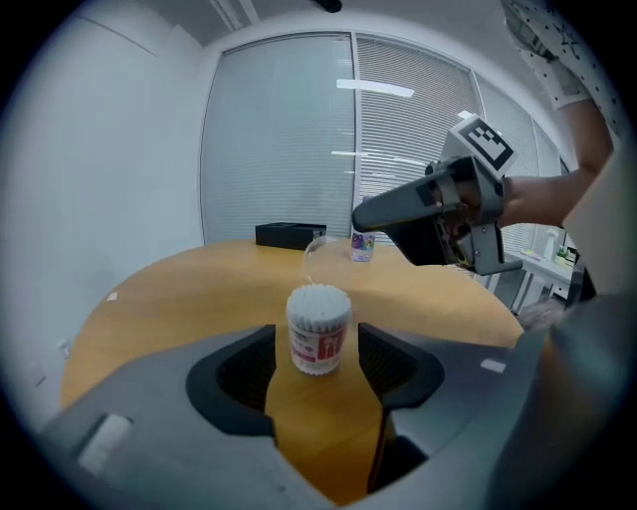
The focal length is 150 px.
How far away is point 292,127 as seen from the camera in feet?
2.543

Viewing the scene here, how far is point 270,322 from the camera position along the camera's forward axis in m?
0.199

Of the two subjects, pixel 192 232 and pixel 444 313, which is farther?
pixel 192 232

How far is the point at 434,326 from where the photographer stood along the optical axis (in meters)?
0.183

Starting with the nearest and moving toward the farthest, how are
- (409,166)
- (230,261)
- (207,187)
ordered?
(230,261) < (409,166) < (207,187)

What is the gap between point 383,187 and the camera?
853mm

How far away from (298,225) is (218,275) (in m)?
0.490

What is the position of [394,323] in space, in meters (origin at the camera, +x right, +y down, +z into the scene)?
(0.116, 0.108, 0.200)

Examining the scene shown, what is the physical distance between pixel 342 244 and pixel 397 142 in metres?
0.766

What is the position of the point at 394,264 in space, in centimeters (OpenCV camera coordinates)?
(25.0, 4.0, 45.4)

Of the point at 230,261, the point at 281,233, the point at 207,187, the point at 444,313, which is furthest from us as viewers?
the point at 207,187

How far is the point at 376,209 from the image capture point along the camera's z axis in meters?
0.130

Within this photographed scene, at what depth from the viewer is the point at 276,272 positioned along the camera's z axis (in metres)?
0.366

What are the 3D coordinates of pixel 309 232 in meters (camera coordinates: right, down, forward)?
(-0.031, -0.071, 0.537)

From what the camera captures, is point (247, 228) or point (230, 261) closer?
point (230, 261)

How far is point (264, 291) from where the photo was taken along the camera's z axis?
0.278m

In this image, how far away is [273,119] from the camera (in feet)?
2.500

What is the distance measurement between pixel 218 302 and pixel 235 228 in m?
0.888

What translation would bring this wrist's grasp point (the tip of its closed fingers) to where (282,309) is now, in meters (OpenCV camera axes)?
(-0.065, 0.039, 0.120)

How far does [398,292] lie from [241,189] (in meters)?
1.046

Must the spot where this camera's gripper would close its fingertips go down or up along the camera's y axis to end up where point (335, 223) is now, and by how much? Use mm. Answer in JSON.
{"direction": "up", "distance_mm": 234}

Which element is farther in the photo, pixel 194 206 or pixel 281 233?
pixel 194 206

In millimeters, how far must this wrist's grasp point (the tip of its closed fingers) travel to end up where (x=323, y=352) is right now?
32

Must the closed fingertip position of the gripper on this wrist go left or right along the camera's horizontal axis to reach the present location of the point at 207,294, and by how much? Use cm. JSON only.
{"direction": "left", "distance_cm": 22.1}

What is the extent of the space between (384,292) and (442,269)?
0.305 m

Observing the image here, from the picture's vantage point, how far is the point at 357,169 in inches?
32.29

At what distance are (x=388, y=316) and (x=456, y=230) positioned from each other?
6.25 inches
